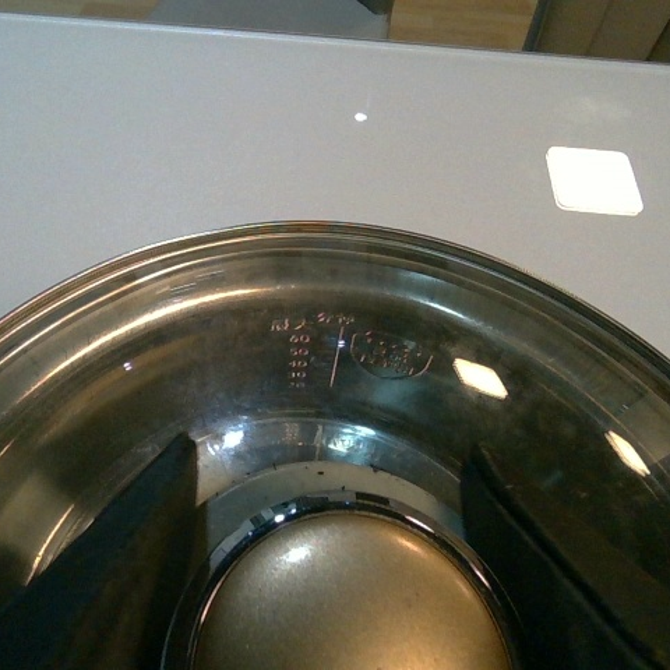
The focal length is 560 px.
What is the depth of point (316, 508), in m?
0.082
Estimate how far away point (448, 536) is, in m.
0.082
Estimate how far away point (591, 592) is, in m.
0.065
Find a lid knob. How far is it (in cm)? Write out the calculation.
Pixel: (339, 593)
Edge pixels: (218, 590), (479, 590)
Span in the image = 479 - 218 = 261 px
Actual span ~ 3.7 cm
Depth = focal length * actual span / span in the image = 560 * 3.7 / 261 = 7.9 cm
